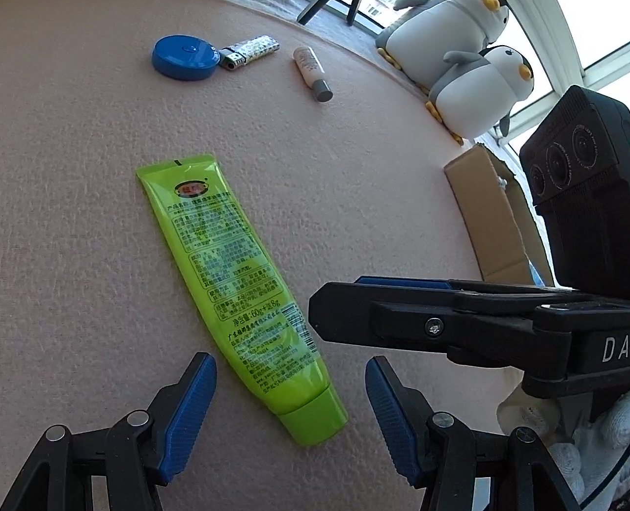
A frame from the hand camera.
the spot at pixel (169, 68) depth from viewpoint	15.6 centimetres
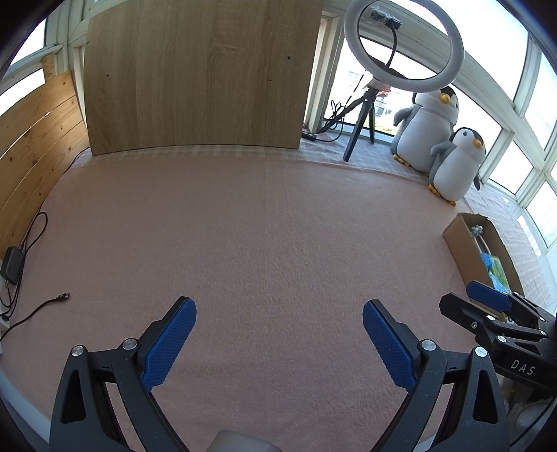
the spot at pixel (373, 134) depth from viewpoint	52.0 centimetres
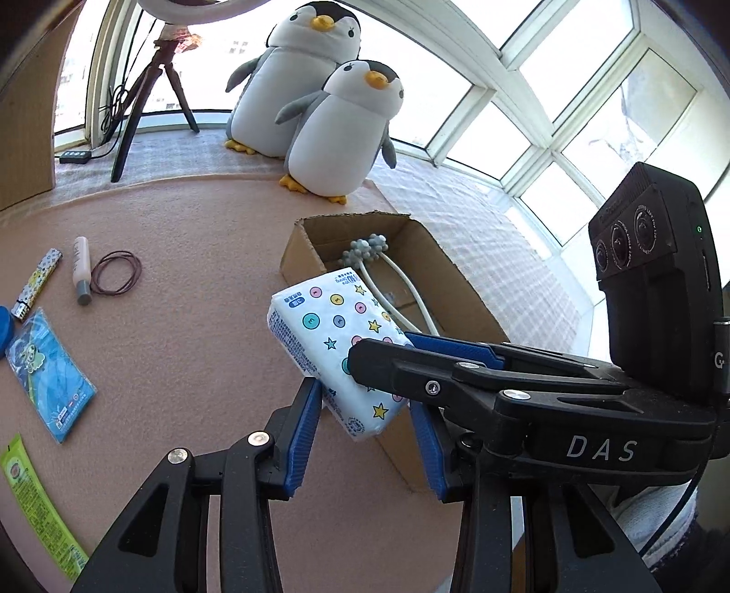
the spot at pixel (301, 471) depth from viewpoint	7.5 centimetres
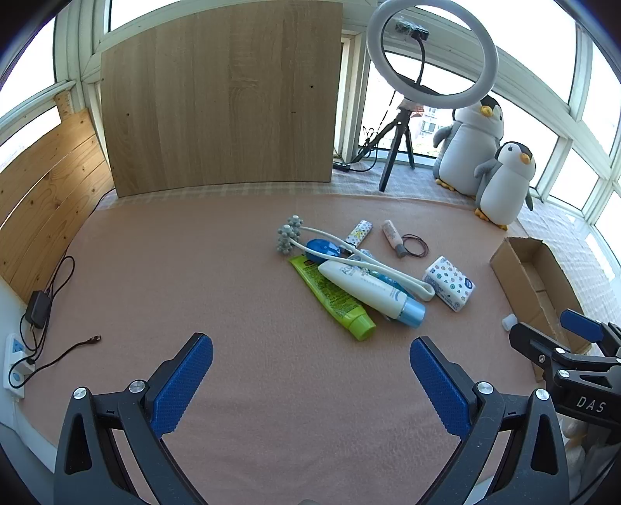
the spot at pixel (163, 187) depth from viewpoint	46.3 centimetres
